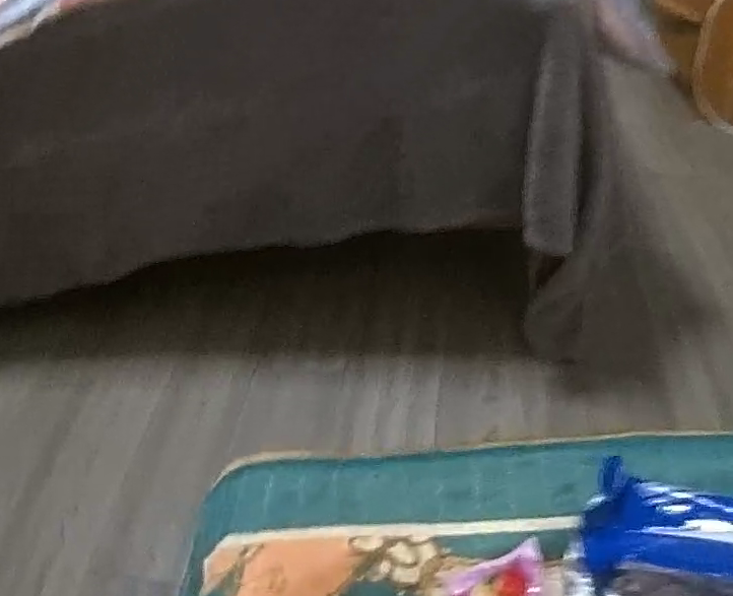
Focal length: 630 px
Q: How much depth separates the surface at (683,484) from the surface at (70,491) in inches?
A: about 14.4 inches
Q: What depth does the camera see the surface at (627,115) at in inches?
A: about 56.3 inches
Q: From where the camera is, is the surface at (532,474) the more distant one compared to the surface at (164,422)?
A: nope
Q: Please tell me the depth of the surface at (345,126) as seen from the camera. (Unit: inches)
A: about 26.9 inches
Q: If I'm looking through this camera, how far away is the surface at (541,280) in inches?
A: about 29.3 inches
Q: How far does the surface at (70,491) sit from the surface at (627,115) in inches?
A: about 56.4 inches
